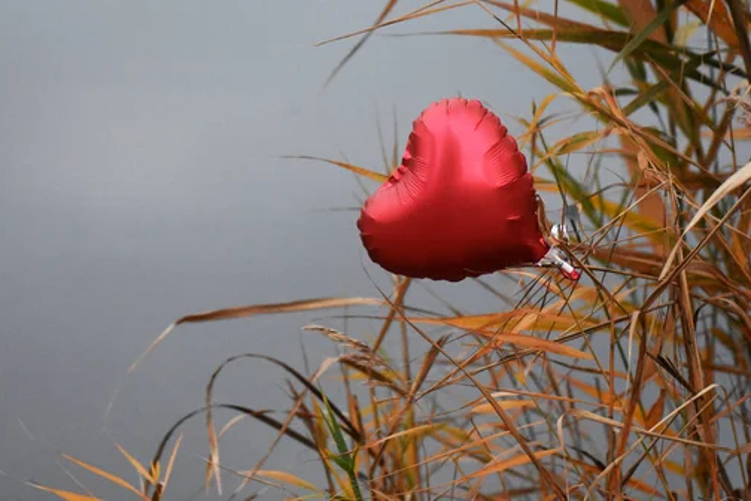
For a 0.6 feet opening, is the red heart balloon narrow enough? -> No.
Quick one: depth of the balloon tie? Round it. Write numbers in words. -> Eight feet.
